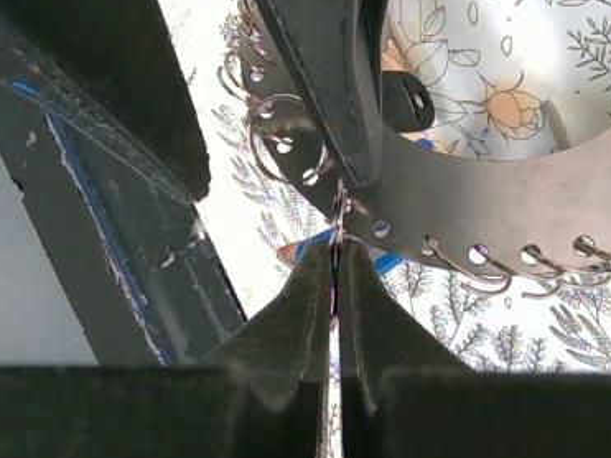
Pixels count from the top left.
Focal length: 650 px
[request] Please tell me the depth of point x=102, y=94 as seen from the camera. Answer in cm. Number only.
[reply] 11.2
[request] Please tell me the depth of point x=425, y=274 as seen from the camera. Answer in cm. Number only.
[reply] 24.3
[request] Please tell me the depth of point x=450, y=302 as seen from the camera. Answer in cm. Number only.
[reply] 24.1
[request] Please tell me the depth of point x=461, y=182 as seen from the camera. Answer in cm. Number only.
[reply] 14.9
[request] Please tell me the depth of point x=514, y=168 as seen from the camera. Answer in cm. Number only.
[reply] 14.5
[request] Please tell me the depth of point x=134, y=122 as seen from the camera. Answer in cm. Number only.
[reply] 12.1
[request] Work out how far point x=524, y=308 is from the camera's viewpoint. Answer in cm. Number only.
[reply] 22.5
